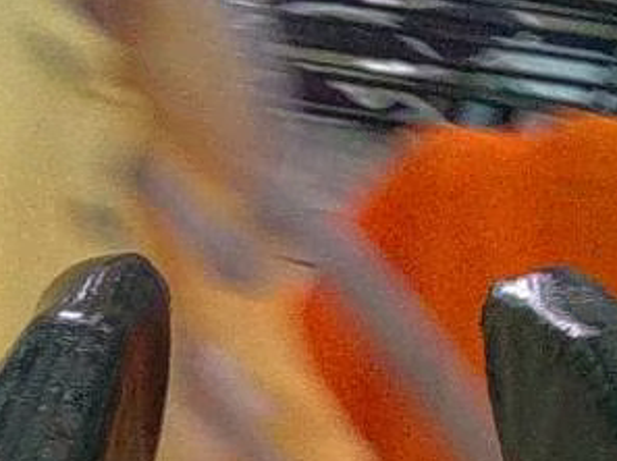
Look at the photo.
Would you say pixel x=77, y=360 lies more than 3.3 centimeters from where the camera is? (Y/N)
Y.
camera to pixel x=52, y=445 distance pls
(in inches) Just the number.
2.4
